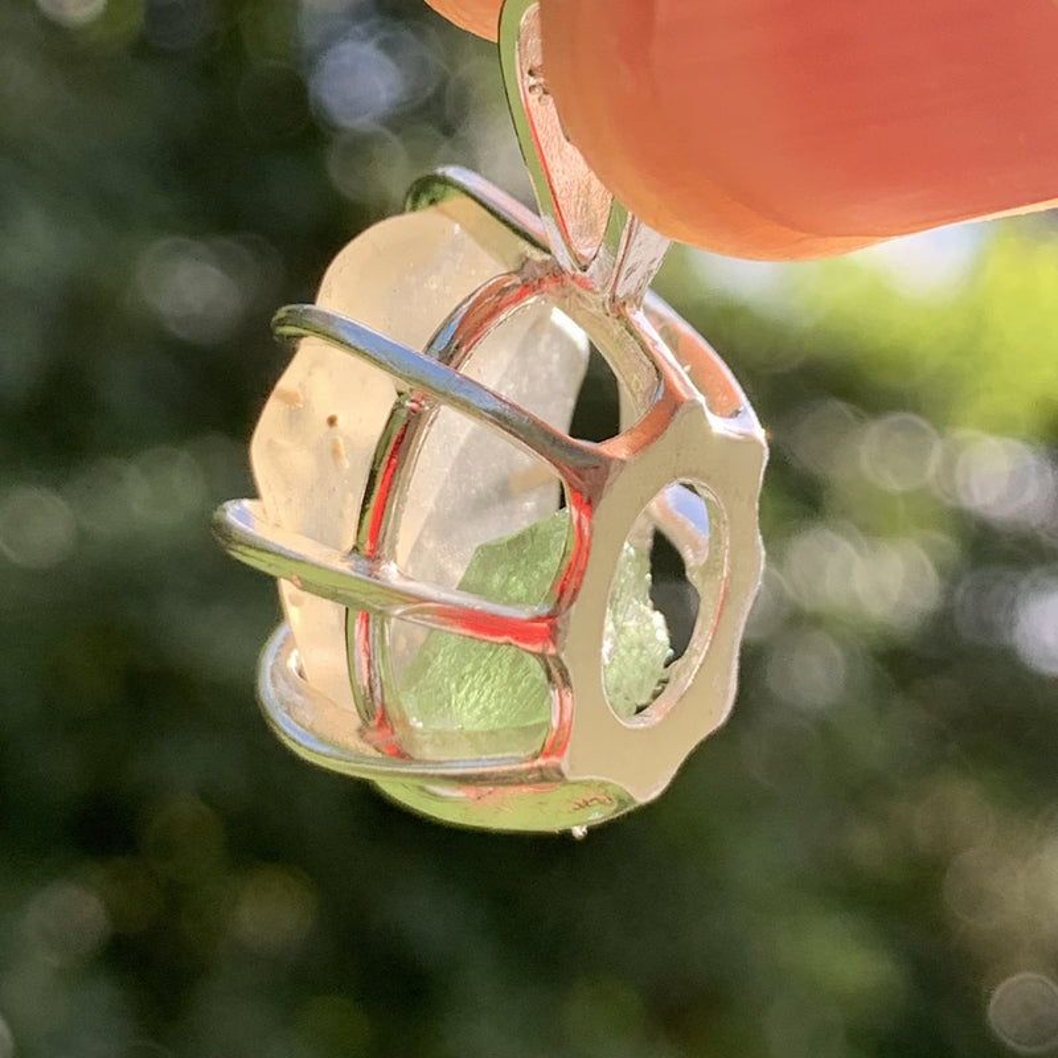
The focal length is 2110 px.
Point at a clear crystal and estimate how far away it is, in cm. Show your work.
Location: (363, 401)
Endpoints: (319, 687), (478, 206)
Size in pixels = √((478 - 319)² + (687 - 206)²) = 507 px
Actual size ≈ 1.5 cm
Depth = focal length · actual size / size in pixels = 2110 · 1.5 / 507 = 6.2 cm
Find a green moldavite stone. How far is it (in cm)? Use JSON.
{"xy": [515, 673], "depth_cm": 6.3}
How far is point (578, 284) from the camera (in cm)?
6.2
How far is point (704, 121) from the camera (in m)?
0.051
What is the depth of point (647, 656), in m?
0.066
